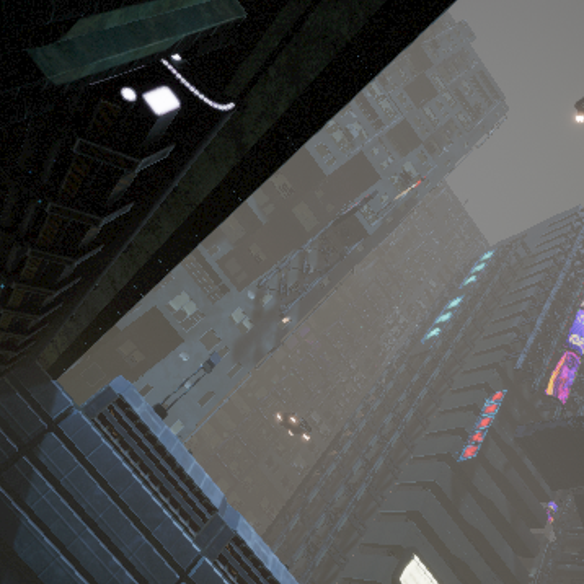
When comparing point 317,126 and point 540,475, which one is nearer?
point 317,126

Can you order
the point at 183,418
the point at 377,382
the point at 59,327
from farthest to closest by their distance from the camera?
the point at 377,382 → the point at 183,418 → the point at 59,327

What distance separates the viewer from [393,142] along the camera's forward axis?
57728 millimetres

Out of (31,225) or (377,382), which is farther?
(377,382)

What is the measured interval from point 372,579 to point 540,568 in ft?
99.6

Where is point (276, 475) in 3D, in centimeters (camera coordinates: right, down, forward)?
(-193, 2184, 6072)

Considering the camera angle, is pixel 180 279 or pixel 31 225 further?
pixel 180 279

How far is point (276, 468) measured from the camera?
201ft

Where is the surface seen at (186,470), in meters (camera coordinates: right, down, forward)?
(-3.51, 5.95, 16.87)

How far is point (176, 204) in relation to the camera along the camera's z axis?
785cm

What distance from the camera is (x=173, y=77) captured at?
544cm

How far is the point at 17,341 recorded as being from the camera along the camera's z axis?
1120 cm

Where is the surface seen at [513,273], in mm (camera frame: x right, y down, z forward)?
(26419, -2101, 64250)

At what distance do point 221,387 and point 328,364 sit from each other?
4088 cm

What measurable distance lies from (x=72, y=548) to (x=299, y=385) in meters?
56.2

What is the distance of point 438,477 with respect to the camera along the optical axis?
129ft

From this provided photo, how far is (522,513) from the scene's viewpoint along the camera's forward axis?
45.0m

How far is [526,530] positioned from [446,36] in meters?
57.8

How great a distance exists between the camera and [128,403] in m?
16.5

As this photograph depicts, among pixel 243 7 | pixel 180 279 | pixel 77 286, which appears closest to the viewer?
pixel 243 7

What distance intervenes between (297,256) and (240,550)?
28.0 meters

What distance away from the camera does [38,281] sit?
834 centimetres

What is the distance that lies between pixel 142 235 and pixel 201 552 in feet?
38.7
